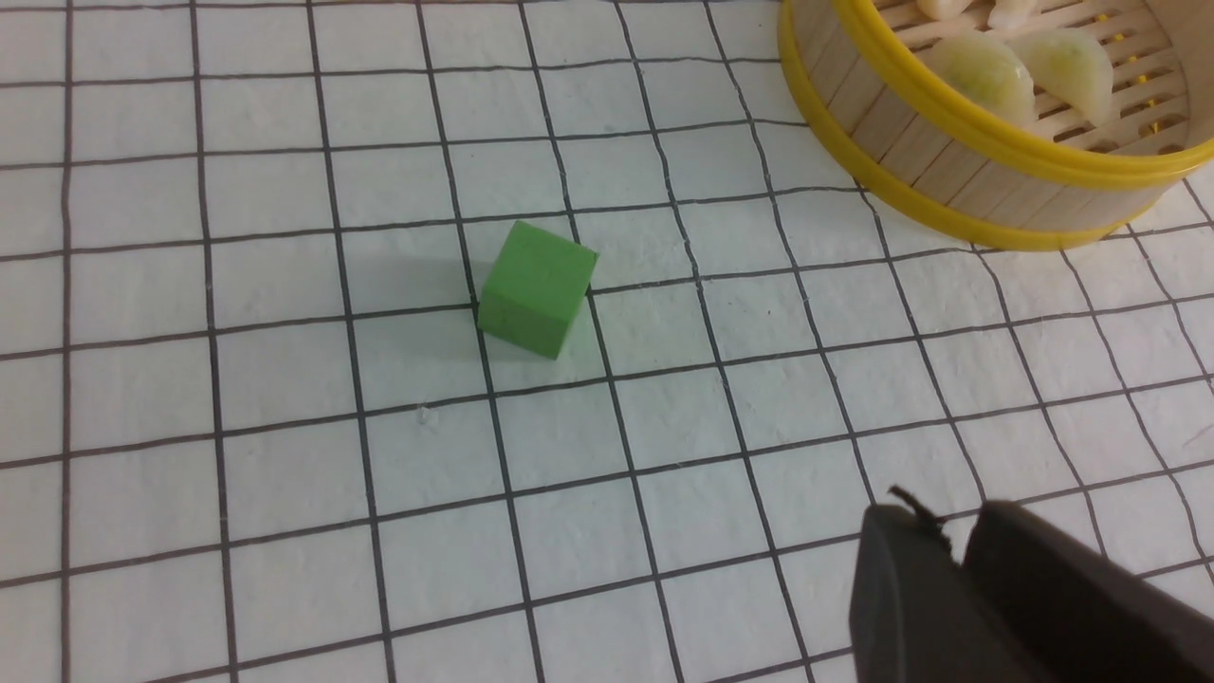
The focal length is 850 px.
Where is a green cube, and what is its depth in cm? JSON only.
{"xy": [537, 283], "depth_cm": 31.4}
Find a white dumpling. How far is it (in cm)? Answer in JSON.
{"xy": [1064, 55], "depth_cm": 41.7}
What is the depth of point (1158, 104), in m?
0.42
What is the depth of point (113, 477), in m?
0.29
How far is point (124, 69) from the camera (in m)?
0.35
